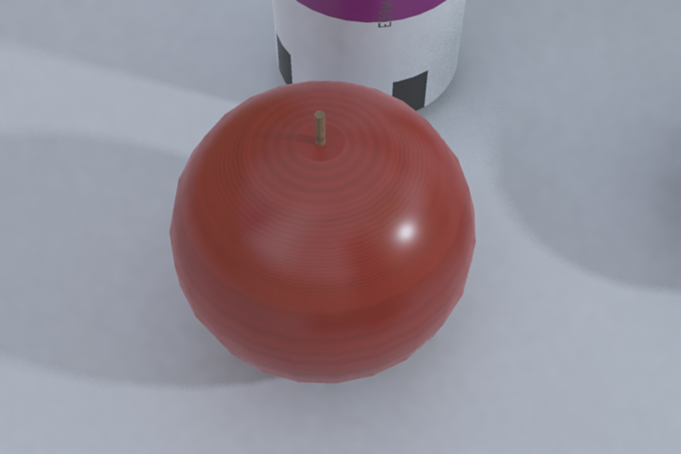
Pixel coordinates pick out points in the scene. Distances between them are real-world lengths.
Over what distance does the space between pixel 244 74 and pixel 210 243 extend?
0.436ft

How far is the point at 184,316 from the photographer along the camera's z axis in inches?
11.71

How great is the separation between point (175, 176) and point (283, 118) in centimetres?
9.6

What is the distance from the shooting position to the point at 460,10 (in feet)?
1.04

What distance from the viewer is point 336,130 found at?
239mm

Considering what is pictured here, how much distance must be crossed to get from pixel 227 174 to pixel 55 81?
14.4 centimetres

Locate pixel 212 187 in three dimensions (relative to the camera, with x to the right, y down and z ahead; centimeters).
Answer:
(-3.2, -1.0, 23.9)

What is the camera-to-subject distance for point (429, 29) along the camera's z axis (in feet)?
1.01

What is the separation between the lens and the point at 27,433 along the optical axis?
10.85 inches

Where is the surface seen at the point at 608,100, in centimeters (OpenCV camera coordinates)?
(9.7, -4.6, 34.8)

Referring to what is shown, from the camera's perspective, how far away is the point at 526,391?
0.28 m

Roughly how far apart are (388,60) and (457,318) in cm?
8.6

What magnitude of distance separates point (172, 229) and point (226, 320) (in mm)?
32

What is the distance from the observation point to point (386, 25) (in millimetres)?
298

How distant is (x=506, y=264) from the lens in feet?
1.01

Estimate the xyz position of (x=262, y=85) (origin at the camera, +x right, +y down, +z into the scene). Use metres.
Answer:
(-0.028, -0.052, 0.352)

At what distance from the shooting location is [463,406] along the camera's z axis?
0.28 m

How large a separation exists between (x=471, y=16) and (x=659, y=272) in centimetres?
12.7
